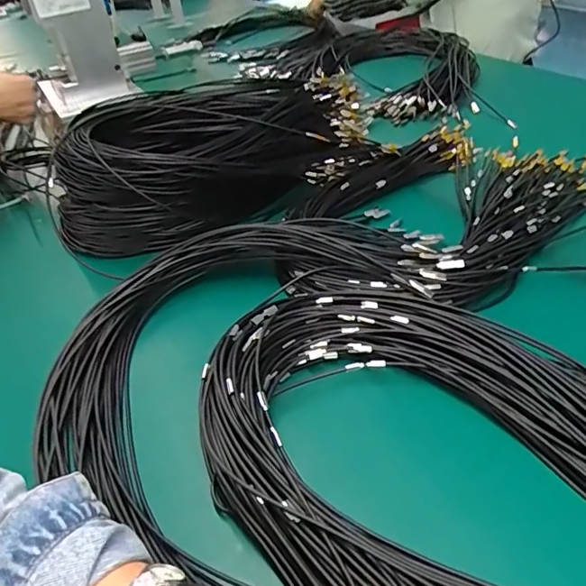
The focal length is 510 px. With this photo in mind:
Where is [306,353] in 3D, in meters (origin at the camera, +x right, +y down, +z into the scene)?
(0.013, 0.058, 0.484)

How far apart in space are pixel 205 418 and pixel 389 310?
0.216 metres

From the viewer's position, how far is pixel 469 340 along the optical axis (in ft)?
1.549

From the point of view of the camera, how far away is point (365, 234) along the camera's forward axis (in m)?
0.631

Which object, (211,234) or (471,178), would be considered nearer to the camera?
(211,234)

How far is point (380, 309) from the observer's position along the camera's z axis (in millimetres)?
521

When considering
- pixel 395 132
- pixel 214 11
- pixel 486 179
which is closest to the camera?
pixel 486 179

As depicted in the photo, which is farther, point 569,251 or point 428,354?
point 569,251

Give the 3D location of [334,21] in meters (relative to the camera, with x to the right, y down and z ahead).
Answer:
(0.133, -0.863, 1.606)

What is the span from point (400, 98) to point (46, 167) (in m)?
0.671

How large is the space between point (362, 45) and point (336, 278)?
1.037 metres

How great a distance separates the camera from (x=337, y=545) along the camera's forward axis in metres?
0.331

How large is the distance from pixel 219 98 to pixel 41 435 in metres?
0.555

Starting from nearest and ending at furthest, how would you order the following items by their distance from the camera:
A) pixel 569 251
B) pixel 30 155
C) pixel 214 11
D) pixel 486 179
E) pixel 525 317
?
pixel 525 317
pixel 569 251
pixel 486 179
pixel 30 155
pixel 214 11

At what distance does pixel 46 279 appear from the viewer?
2.918 ft

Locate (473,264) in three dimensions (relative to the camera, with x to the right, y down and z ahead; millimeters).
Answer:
(200, -31, 559)

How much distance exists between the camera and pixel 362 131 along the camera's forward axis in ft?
2.689

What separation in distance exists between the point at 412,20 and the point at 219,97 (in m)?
0.917

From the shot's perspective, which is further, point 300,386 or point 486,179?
point 486,179

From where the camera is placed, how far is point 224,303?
60.8 cm

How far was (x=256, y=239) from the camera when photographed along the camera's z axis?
23.96 inches

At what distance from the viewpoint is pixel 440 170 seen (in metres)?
0.794

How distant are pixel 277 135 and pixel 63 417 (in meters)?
0.477
